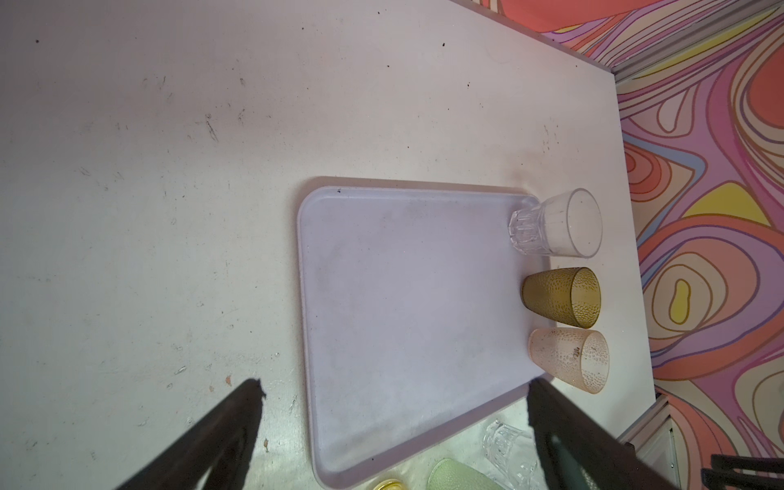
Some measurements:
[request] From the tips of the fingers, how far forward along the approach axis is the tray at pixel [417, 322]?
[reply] Roughly 182 millimeters.
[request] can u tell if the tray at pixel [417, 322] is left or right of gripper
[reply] Right.
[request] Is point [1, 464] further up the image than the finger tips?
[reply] No.
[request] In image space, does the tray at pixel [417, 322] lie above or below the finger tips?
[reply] Above.
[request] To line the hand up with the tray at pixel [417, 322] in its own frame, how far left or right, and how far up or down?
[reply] Right 29 millimeters, down 134 millimeters.
